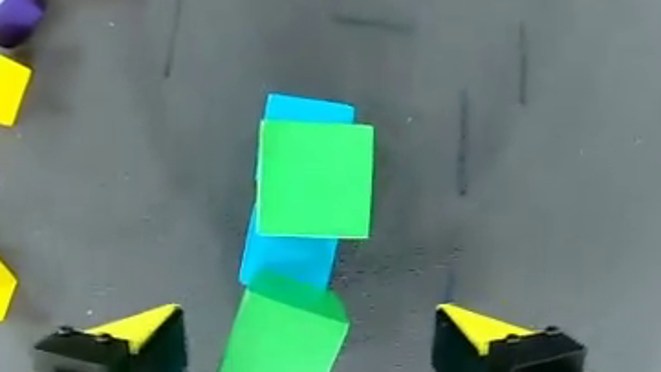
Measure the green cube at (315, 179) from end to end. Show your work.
True size ~ 2.9 cm
Endpoints: (259, 177), (371, 182)
Size in pixels = sqrt((371 - 259)**2 + (182 - 177)**2) = 112 px
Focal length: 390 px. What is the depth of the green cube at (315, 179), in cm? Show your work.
Distance = focal length * true size / size in pixels = 390 * 2.9 / 112 = 10.1 cm
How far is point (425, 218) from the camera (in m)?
0.16
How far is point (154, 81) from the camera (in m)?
0.15
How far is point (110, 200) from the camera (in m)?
0.15
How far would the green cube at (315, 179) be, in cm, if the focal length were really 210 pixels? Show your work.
Distance = focal length * true size / size in pixels = 210 * 2.9 / 112 = 5.4 cm
